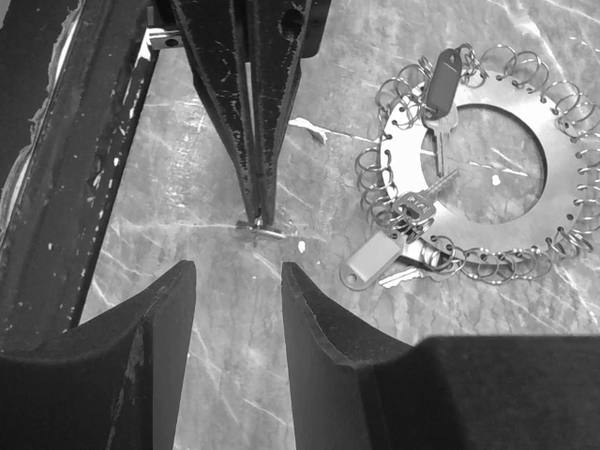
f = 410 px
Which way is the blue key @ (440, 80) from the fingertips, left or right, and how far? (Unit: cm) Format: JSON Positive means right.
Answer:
{"right_cm": 13.2}
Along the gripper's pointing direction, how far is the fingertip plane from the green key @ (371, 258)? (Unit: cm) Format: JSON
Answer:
{"estimate_cm": 7.3}
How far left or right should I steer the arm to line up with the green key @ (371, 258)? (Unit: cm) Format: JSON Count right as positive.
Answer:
{"right_cm": 8.5}
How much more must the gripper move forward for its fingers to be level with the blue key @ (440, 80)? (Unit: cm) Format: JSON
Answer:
{"estimate_cm": 16.7}
